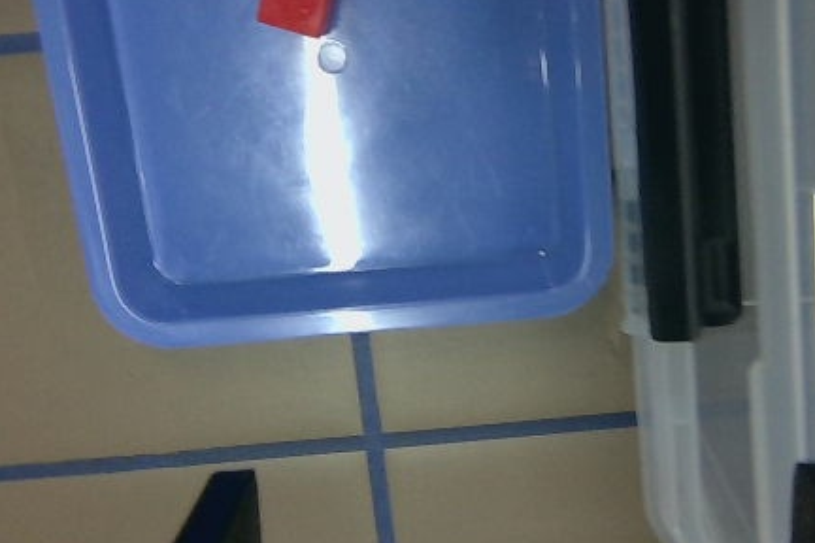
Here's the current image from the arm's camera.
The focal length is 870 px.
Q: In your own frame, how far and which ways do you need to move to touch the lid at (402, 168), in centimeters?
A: Shift 4.1cm to the left, 2.6cm up and 30.4cm forward.
